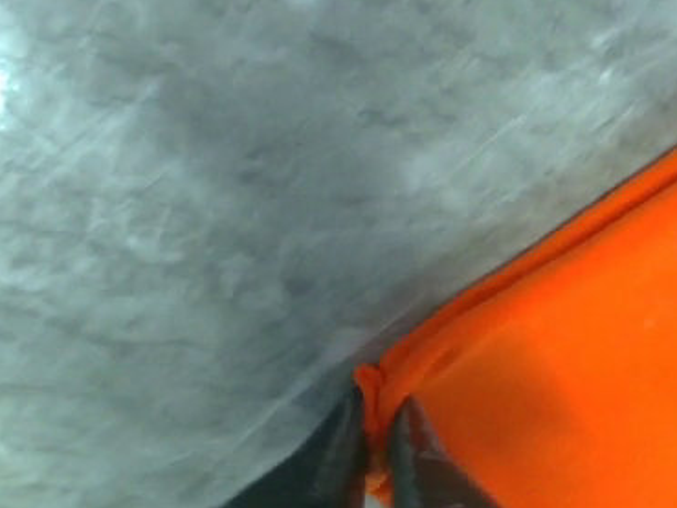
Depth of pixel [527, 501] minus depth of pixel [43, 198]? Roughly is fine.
2 inches.

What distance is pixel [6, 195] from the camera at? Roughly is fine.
5 inches.

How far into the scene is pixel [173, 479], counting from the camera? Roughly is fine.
6 inches.

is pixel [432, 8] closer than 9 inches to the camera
Yes.

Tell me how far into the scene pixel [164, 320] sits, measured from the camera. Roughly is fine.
5 inches.

